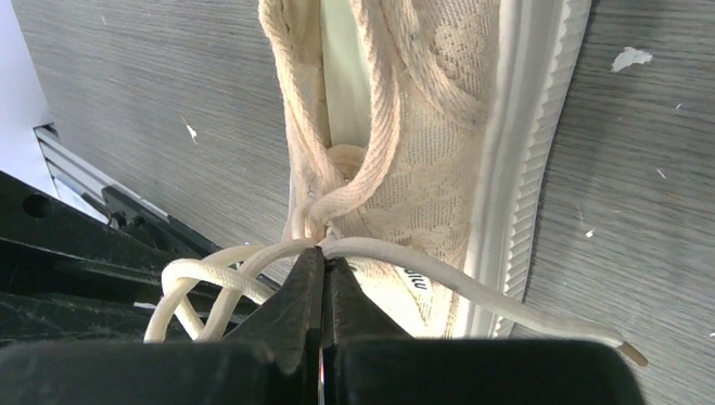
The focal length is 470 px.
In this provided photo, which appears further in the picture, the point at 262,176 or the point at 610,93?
the point at 262,176

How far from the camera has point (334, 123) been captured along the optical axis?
5.85 inches

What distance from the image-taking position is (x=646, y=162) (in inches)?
6.06

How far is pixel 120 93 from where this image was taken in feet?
1.27

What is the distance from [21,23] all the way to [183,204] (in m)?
0.30

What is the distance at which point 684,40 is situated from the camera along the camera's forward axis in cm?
13.5

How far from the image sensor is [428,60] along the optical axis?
0.11m

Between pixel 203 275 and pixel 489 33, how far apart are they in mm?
101

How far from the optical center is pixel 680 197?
0.15m

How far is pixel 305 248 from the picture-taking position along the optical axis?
0.14m

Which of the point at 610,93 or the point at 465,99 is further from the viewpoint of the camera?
the point at 610,93

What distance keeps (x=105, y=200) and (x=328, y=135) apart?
450 millimetres

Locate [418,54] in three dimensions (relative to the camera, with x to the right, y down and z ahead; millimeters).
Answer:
(14, -35, 113)

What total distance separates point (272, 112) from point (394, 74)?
0.546 ft

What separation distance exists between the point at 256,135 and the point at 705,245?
224 mm

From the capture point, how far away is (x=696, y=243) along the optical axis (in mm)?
154

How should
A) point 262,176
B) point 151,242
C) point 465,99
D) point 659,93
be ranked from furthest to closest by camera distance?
point 151,242
point 262,176
point 659,93
point 465,99

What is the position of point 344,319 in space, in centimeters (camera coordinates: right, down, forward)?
(-0.3, 2.2, 8.9)

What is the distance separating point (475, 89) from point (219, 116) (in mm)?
220

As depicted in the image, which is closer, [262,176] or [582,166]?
[582,166]

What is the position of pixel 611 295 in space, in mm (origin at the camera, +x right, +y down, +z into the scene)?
(95, 35, 180)

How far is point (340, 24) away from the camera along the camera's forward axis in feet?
0.42

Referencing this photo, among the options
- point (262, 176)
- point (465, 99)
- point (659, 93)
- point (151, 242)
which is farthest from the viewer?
point (151, 242)
